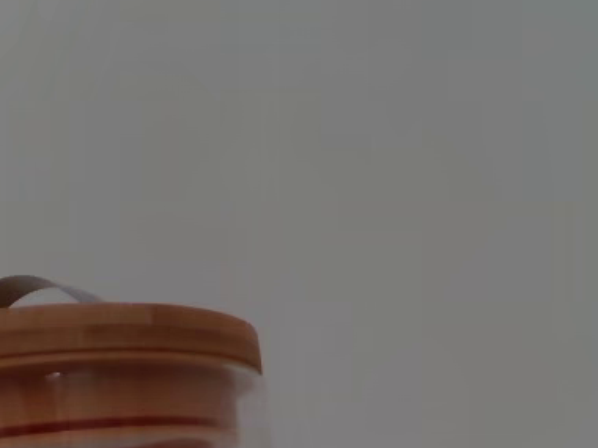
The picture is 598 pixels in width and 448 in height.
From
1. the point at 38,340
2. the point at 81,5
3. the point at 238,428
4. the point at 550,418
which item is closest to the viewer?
the point at 38,340

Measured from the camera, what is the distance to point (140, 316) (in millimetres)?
259

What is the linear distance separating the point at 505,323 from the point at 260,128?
0.139 m

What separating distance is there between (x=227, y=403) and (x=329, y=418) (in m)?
0.128

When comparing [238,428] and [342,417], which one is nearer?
[238,428]

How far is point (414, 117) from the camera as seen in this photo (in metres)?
0.425

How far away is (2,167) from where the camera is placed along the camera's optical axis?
470mm

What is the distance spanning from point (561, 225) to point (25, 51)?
271 millimetres

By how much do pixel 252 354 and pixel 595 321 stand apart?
0.528 feet

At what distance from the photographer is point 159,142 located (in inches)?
17.82

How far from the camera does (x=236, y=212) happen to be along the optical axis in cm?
43.9

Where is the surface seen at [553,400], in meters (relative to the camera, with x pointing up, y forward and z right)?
(-0.070, 0.394, 0.101)

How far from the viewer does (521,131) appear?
412 millimetres

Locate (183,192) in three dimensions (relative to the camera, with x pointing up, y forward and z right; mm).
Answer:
(15, 447, -55)

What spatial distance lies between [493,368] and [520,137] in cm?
9.8

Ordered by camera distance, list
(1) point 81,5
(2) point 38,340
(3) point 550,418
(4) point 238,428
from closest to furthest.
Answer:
1. (2) point 38,340
2. (4) point 238,428
3. (3) point 550,418
4. (1) point 81,5

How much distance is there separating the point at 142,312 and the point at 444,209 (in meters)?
0.191

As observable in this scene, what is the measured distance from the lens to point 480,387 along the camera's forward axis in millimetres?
402

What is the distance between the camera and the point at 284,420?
420 mm

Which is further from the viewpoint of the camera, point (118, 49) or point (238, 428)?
point (118, 49)

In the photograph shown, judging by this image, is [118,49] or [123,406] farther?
[118,49]

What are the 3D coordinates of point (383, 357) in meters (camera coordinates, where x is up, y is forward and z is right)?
(-0.057, 0.413, 0.036)

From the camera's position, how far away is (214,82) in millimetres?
450
